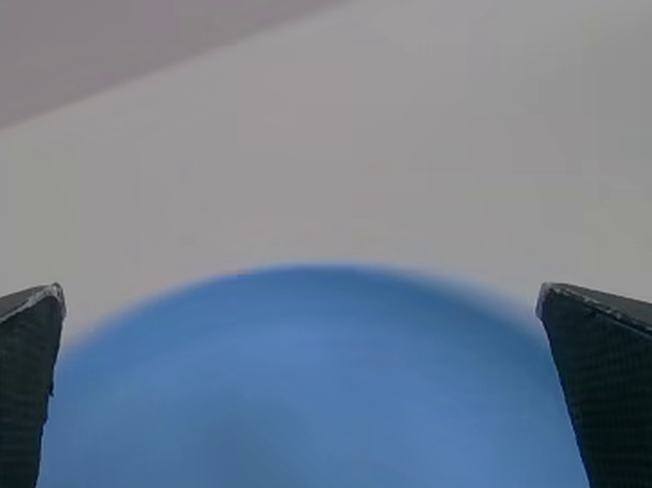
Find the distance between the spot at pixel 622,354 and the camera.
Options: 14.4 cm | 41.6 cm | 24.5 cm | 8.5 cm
8.5 cm
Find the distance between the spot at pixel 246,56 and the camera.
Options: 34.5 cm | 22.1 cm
34.5 cm
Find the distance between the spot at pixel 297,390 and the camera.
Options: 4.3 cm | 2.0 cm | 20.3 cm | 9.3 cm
20.3 cm
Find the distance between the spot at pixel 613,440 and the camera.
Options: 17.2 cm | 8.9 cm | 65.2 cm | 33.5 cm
8.9 cm
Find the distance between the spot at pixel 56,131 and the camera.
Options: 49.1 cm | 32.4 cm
32.4 cm
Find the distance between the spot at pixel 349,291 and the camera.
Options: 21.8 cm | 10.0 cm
21.8 cm
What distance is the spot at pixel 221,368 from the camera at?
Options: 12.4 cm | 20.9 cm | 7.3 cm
20.9 cm
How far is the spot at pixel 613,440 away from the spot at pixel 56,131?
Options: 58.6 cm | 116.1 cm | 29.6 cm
29.6 cm
